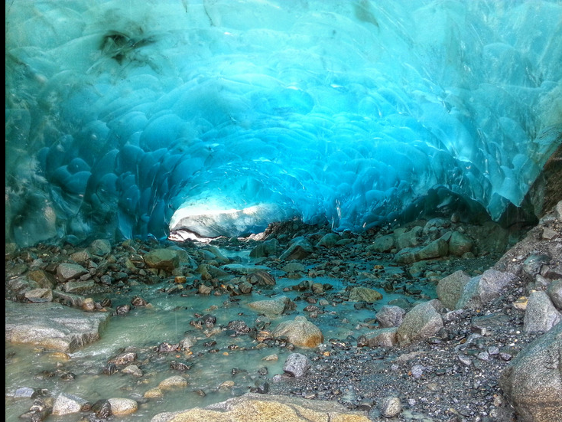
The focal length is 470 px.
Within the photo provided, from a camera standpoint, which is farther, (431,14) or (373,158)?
(373,158)

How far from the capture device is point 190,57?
251 inches

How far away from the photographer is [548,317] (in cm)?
334

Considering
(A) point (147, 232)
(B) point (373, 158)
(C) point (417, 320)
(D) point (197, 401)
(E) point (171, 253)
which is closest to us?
(D) point (197, 401)

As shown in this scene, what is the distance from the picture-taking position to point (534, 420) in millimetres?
2550

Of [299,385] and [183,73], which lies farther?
[183,73]

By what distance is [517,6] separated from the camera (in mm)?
4973

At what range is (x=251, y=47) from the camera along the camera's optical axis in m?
6.33

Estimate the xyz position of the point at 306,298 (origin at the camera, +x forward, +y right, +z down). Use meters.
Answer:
(5.91, 0.33, 1.09)

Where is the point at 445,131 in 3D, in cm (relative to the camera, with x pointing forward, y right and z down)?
(766, 267, -129)

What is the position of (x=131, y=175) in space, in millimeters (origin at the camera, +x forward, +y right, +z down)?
(8471, -2673, -628)

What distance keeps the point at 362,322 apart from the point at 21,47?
469 cm

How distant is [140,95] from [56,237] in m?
2.37

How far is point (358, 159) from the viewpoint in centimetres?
1216

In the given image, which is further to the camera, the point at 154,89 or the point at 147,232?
the point at 147,232

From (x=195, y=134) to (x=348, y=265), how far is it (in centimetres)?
375

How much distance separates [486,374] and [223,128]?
7.04 metres

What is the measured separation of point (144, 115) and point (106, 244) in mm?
2139

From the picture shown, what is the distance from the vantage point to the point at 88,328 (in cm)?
427

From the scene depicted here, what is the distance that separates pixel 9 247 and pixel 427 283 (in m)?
5.19

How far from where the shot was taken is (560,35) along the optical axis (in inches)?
173

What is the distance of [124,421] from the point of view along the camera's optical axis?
2.90 m

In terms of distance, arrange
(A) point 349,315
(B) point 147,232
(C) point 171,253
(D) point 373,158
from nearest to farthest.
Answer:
1. (A) point 349,315
2. (C) point 171,253
3. (B) point 147,232
4. (D) point 373,158
